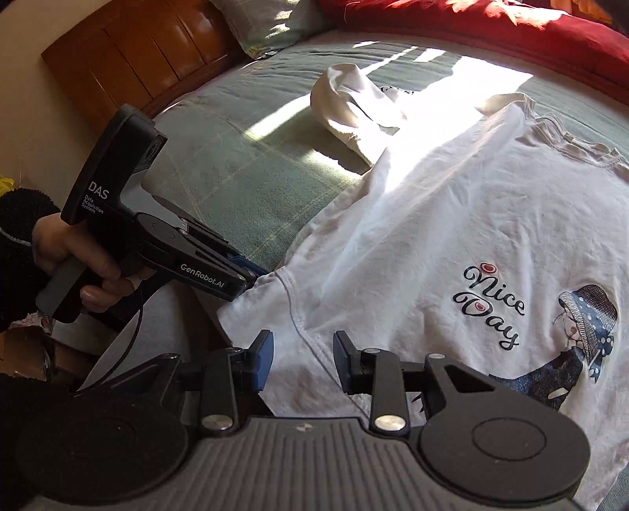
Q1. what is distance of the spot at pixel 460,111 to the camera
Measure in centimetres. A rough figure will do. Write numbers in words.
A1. thirty-five centimetres

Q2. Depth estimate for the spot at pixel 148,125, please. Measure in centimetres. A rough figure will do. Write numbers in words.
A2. fifteen centimetres

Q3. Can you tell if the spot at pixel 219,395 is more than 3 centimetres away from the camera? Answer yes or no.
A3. yes

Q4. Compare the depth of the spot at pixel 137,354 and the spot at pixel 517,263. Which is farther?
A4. the spot at pixel 137,354

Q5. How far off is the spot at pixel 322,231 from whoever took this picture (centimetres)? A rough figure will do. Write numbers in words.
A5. twenty-six centimetres

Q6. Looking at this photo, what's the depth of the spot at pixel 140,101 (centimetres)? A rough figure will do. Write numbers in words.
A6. eighty-four centimetres

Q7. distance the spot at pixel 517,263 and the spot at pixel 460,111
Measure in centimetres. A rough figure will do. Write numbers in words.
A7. twenty-nine centimetres

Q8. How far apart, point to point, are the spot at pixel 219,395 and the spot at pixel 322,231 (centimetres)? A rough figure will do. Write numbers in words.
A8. twenty-one centimetres

